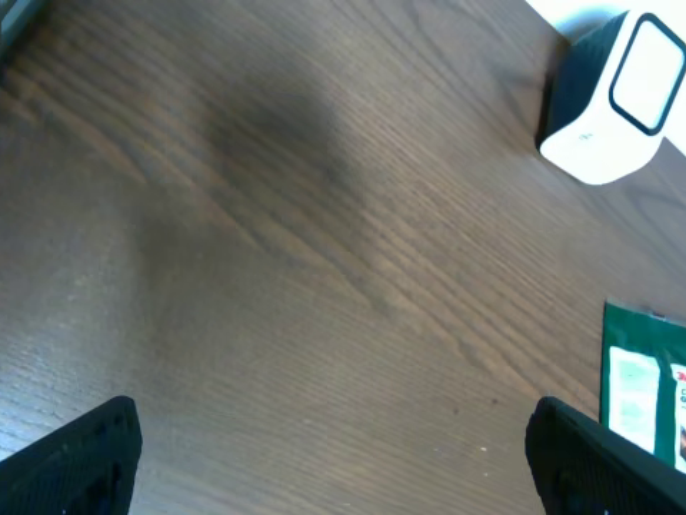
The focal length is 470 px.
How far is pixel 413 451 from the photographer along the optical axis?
31.6 cm

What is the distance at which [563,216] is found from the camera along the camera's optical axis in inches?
17.02

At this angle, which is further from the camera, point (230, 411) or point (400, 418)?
point (400, 418)

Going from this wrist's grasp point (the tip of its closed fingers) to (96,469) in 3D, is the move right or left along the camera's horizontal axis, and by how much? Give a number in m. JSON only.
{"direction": "left", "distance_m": 0.040}

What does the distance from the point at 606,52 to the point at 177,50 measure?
0.335 meters

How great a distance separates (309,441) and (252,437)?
3.7cm

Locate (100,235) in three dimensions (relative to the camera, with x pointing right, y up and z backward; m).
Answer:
(-0.130, 0.012, -0.244)

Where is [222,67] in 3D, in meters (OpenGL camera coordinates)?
(-0.077, 0.121, -0.294)

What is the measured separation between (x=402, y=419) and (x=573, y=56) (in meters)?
0.365

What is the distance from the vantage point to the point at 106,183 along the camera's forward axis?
0.820ft

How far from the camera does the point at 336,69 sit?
0.336m

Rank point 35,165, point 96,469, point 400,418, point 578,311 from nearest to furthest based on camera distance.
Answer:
point 96,469 < point 35,165 < point 400,418 < point 578,311

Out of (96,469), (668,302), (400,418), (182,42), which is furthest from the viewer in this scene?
(668,302)

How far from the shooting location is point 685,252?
524 mm

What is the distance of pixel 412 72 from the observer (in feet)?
1.217

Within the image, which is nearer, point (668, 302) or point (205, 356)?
point (205, 356)

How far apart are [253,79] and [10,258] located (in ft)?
0.580

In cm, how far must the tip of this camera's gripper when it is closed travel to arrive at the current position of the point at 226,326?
18.6

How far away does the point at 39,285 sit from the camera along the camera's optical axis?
227mm

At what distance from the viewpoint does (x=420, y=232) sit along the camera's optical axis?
1.145 ft

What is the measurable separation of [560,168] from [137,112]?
36.9cm

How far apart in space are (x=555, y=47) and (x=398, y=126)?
23.3 centimetres

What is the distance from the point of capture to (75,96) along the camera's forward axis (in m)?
0.249

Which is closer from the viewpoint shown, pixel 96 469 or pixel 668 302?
pixel 96 469

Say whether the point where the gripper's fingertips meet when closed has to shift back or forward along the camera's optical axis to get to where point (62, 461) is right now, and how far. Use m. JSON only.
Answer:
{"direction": "back", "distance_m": 0.025}

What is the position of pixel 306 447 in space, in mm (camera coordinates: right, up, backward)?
(-22, -115, -281)

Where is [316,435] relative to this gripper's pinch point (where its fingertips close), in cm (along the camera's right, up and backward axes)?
(-1.3, -7.6, -19.0)
